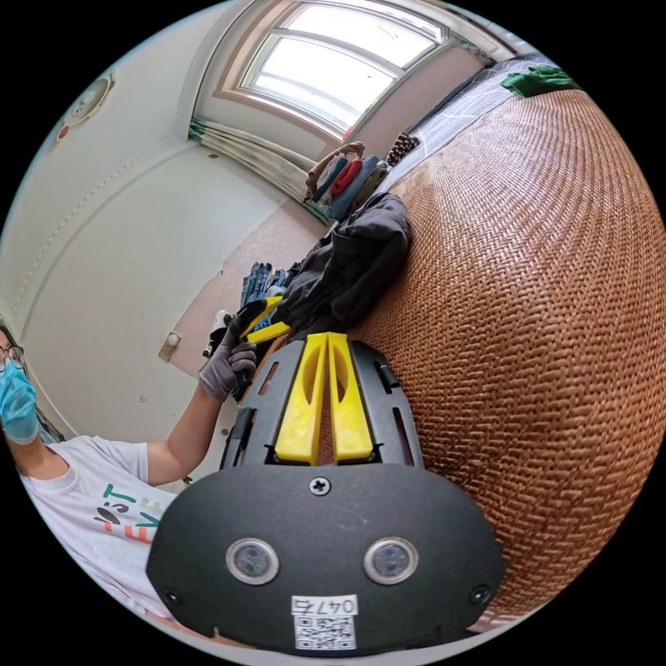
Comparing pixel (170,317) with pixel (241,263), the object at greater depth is pixel (241,263).
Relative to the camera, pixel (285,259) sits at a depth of 7.7 feet.
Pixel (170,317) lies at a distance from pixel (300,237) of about 6.4 feet.
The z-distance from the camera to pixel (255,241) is 7.1 feet.
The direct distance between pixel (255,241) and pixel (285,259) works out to 1.5 feet.
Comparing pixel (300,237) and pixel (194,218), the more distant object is pixel (300,237).
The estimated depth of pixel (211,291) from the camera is 6.0 feet.
